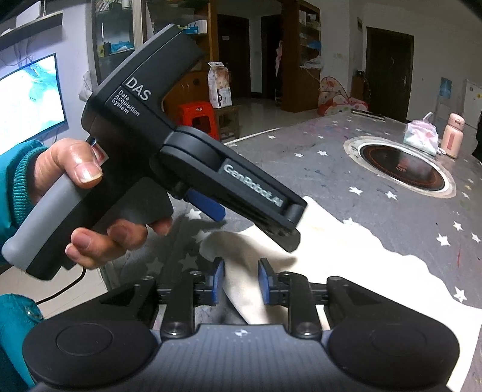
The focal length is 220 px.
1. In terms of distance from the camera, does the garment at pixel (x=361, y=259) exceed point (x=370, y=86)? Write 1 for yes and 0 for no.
0
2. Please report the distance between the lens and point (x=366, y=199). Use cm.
Approximately 30.7 cm.
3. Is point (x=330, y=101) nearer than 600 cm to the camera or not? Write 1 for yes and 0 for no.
1
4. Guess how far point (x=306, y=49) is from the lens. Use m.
Approximately 3.077 m.
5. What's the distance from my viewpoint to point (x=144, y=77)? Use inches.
Approximately 3.8 in.
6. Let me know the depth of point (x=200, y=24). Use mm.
Approximately 1766 mm.
